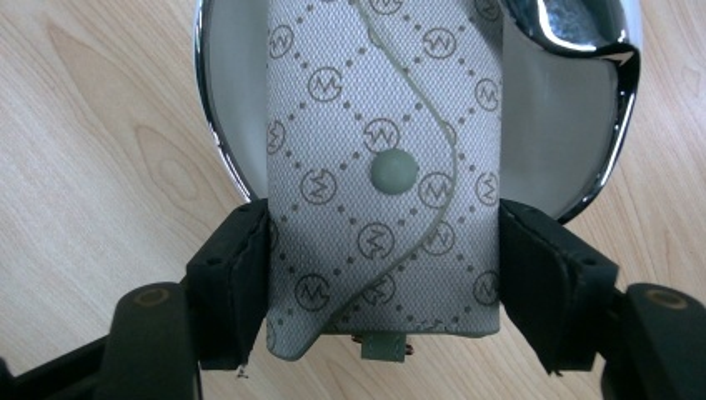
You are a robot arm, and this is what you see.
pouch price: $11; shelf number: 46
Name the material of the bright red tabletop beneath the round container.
It isn't red; it's pale, light-brown wood grain.

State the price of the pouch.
$11

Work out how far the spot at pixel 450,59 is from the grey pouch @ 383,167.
It comes to 3.0 cm.

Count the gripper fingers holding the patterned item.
Two

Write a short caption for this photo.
Gripper holding a patterned pouch above a shiny-rimmed container

